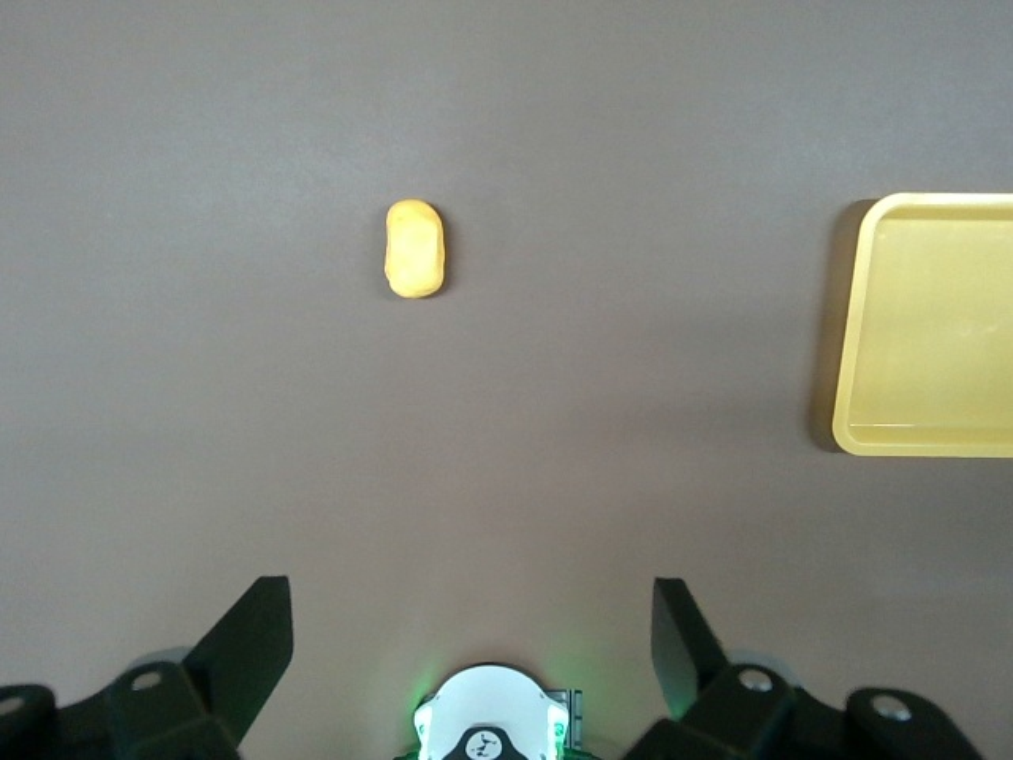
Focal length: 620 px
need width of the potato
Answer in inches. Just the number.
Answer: 2.3
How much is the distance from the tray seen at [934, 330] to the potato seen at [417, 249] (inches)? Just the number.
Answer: 20.8
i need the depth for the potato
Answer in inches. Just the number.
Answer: 22.7
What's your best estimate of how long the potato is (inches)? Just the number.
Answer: 3.7
